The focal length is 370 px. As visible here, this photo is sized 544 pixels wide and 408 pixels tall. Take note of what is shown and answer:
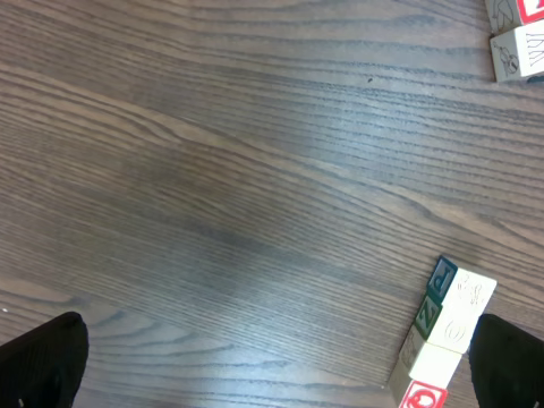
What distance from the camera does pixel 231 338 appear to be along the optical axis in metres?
0.301

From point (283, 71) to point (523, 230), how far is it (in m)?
0.217

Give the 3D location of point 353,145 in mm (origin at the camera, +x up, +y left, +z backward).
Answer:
(43, -59, -270)

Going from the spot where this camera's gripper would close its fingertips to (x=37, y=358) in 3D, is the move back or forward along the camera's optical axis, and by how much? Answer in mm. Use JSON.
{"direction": "back", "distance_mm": 23}

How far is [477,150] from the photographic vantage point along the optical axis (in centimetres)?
26.9

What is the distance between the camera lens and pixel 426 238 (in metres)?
0.282

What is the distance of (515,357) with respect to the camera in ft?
0.241

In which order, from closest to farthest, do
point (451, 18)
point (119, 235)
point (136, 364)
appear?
point (451, 18) → point (119, 235) → point (136, 364)

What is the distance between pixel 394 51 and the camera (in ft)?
0.845

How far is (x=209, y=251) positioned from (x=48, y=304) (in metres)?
0.142

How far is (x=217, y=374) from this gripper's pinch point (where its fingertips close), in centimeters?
24.3

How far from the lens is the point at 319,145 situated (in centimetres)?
27.1

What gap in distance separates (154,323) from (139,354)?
0.104 feet

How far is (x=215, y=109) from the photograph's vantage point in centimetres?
26.7

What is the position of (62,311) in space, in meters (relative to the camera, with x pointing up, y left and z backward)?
(-0.088, 0.171, -0.300)

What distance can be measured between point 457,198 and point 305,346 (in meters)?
0.167

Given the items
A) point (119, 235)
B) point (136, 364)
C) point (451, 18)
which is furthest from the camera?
point (136, 364)

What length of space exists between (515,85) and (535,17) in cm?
4.9

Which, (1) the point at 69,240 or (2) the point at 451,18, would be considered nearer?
(2) the point at 451,18

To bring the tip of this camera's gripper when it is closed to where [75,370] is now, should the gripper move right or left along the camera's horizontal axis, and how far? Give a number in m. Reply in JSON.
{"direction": "left", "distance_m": 0.045}

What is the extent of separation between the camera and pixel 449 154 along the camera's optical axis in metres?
0.270

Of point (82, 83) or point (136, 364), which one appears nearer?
point (82, 83)

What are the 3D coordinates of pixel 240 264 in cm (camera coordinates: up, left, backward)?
(-4.8, 2.4, -28.9)

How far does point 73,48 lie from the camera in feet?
0.857

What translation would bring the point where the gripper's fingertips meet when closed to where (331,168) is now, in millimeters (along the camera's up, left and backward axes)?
(60, -45, -178)

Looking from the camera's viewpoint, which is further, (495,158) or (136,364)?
(136,364)

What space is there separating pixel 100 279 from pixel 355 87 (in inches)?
9.66
